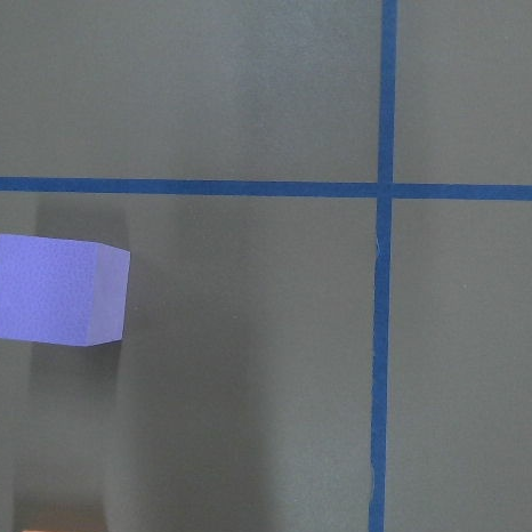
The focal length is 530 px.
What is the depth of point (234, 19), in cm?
36.4
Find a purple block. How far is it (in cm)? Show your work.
Location: (58, 290)
Opposite edges: (54, 342), (64, 240)
Span in the image = sqrt((64 - 54)^2 + (342 - 240)^2) = 102 px
Real span: about 5.9 cm
Distance = focal length * real span / span in the image = 530 * 5.9 / 102 = 30.7 cm
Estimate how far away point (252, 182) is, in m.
0.359
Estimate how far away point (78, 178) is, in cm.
36.6
